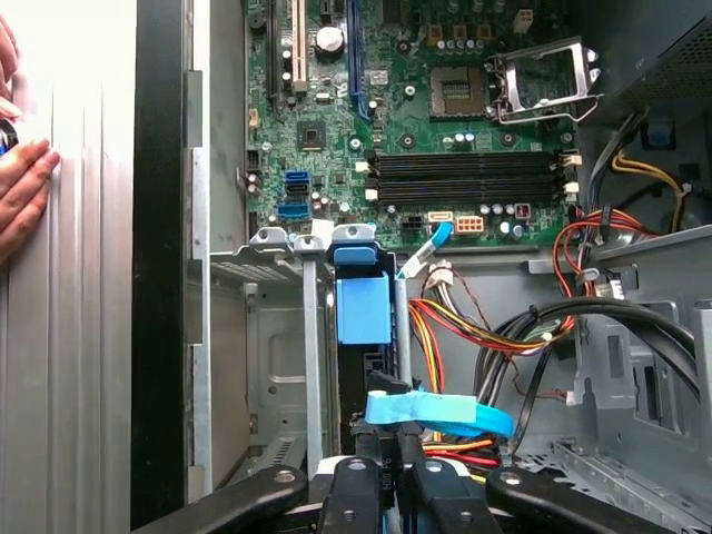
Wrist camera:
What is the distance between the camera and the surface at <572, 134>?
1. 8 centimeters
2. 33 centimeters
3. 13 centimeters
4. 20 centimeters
2. 33 centimeters
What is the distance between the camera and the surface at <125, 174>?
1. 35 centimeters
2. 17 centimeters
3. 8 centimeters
1. 35 centimeters
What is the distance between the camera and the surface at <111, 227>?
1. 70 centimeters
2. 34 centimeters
2. 34 centimeters
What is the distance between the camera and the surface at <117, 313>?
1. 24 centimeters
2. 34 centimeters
2. 34 centimeters
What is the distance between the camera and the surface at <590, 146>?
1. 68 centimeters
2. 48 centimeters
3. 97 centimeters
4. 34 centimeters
4. 34 centimeters
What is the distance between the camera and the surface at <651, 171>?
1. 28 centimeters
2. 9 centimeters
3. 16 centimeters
1. 28 centimeters
